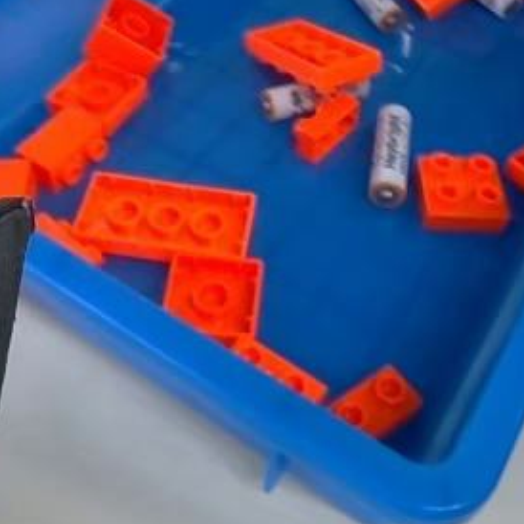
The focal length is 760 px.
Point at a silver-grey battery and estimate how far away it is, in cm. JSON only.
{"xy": [285, 102], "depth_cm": 29.5}
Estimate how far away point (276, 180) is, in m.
0.281
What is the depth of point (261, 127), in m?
0.300
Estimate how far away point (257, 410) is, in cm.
16.7
